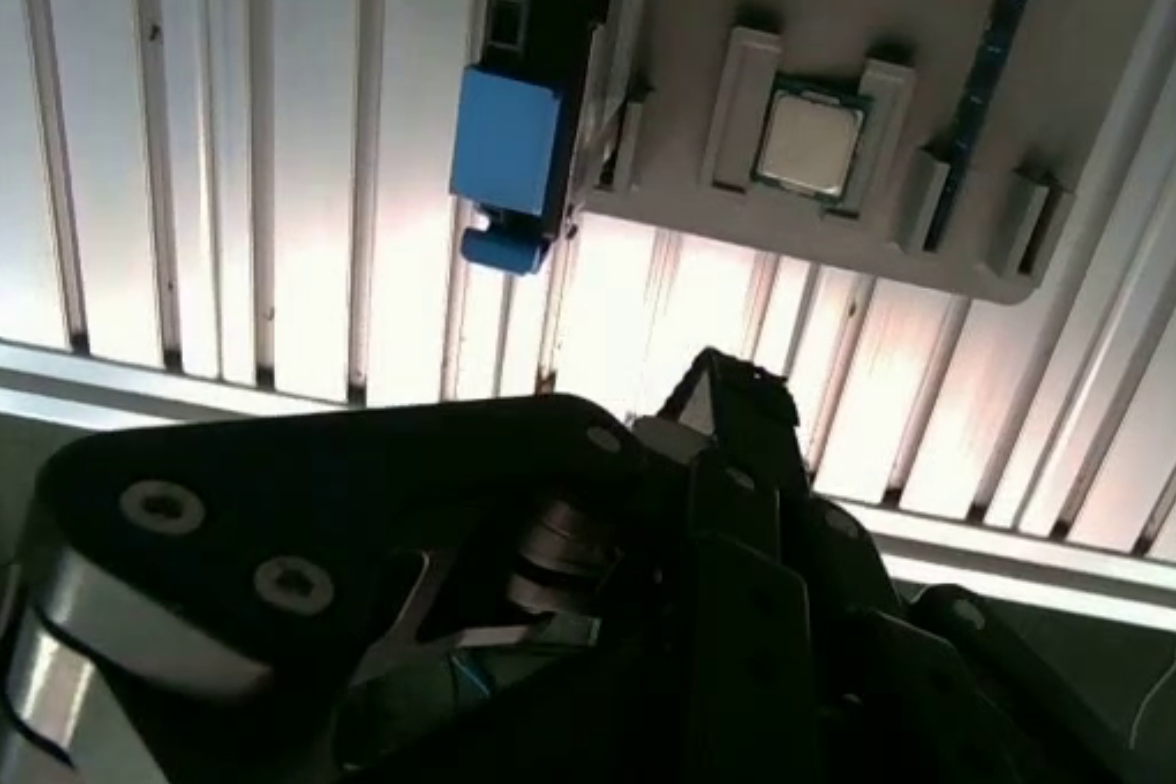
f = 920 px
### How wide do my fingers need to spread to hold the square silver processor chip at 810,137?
about 0.031 metres

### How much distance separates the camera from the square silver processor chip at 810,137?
about 0.323 metres

